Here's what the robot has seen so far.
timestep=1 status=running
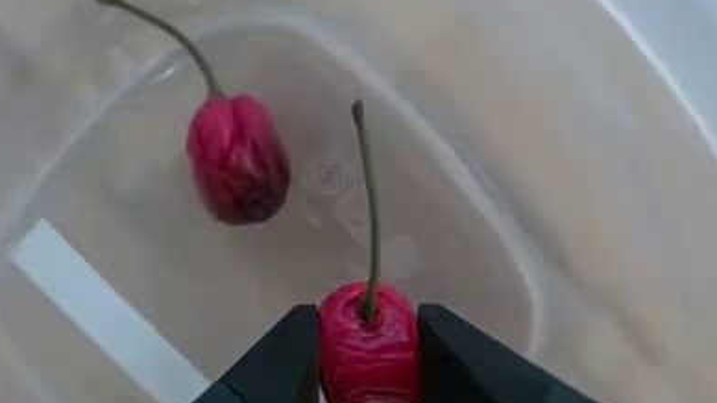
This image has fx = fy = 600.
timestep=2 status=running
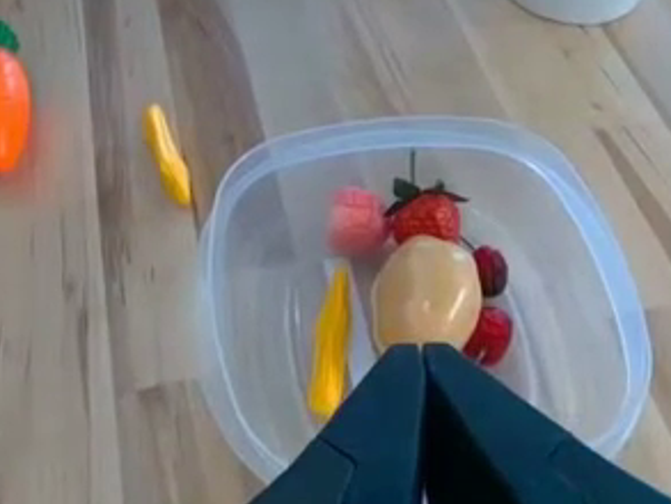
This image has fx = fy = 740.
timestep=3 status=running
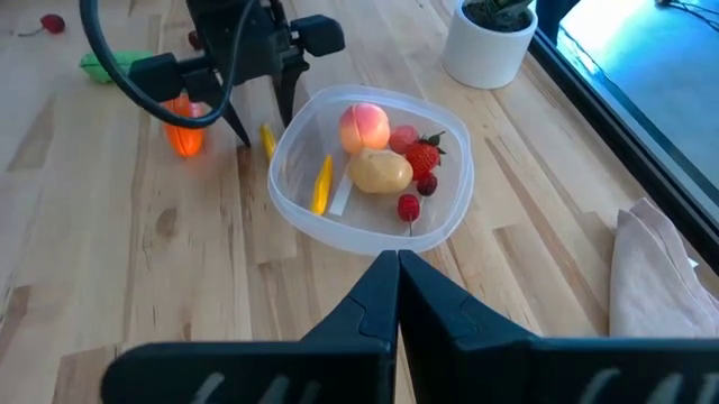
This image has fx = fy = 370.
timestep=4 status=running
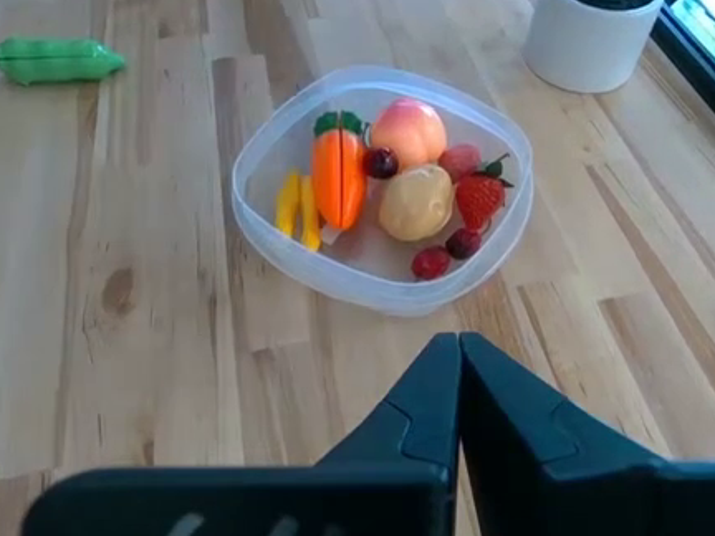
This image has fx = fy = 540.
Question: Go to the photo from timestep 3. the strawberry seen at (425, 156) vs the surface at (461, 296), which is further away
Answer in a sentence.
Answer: I'd go with the strawberry seen at (425, 156).

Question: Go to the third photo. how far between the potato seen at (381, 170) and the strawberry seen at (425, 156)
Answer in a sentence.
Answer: It comes to 5.0 cm.

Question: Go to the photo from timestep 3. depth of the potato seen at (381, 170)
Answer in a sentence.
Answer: I'd say 33.8 cm.

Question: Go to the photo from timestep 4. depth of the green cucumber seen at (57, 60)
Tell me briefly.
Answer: About 44.0 cm from the camera.

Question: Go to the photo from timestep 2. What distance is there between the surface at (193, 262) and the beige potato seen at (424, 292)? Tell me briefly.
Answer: Straight line: 11.7 cm.

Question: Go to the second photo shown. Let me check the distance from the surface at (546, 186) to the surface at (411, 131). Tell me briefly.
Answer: Straight line: 7.9 cm.

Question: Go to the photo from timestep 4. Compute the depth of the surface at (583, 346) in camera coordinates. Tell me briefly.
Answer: Close to 32.2 cm.

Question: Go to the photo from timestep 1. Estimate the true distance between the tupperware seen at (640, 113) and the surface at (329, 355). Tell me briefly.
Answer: Looks like 8.0 cm.

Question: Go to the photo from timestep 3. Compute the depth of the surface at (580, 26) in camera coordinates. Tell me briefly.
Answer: Roughly 225.2 cm.

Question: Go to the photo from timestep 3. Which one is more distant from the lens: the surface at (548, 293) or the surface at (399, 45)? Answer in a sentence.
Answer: The surface at (399, 45) lies farther out.

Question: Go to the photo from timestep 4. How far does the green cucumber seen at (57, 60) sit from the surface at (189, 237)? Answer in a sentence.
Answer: My estimate is 20.2 cm.

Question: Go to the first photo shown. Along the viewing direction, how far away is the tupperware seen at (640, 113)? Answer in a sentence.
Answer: The camera is 12.6 cm from the tupperware seen at (640, 113).

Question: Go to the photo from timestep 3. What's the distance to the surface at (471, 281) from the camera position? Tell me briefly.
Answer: 32.1 cm or so.

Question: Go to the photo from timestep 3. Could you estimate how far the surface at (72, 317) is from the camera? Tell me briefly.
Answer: Depth: 27.6 cm.

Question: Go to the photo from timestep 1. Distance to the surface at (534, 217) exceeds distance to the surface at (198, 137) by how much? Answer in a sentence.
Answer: That's about 2.3 cm.

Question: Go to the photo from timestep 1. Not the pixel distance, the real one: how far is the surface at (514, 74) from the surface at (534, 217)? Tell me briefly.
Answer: Around 3.0 cm.

